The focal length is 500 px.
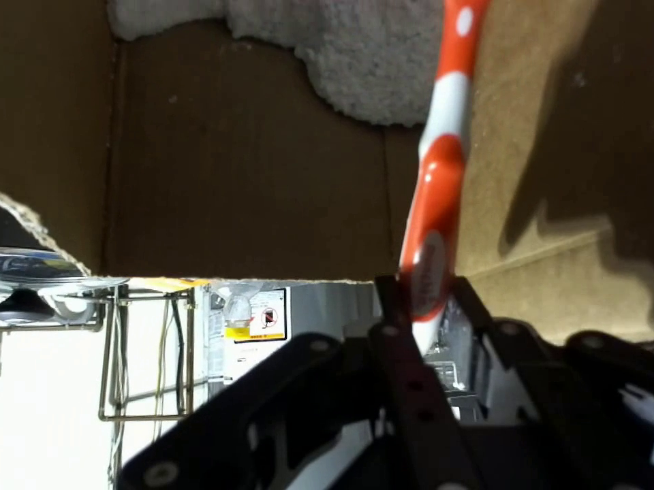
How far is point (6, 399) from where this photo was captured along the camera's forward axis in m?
1.860

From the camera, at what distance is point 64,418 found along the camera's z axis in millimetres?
1886

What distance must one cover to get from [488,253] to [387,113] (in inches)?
3.26

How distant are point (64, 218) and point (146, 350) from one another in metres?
2.049

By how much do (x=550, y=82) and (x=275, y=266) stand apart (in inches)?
5.01

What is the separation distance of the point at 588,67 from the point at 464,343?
0.326 ft

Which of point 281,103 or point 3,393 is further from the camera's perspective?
point 3,393

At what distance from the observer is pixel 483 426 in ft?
0.312

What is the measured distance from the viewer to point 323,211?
22.6cm

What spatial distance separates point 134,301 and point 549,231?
6.945 ft

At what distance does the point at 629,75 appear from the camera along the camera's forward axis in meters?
0.147

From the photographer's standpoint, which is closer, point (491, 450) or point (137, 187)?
point (491, 450)

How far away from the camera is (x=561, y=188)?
0.171 meters

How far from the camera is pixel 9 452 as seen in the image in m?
1.824

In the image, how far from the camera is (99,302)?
6.656 ft

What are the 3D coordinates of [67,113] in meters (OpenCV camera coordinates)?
(-0.081, -0.041, 0.158)

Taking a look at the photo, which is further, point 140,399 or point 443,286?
point 140,399

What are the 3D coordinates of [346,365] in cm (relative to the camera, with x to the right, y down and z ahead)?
(0.5, 2.9, 11.9)

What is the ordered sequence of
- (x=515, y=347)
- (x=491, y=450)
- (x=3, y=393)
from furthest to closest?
(x=3, y=393)
(x=515, y=347)
(x=491, y=450)

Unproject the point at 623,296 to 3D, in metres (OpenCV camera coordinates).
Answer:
(0.089, 0.015, 0.149)

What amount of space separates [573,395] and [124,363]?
83.58 inches

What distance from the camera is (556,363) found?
106mm

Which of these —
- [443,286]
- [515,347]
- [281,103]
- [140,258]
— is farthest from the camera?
[281,103]
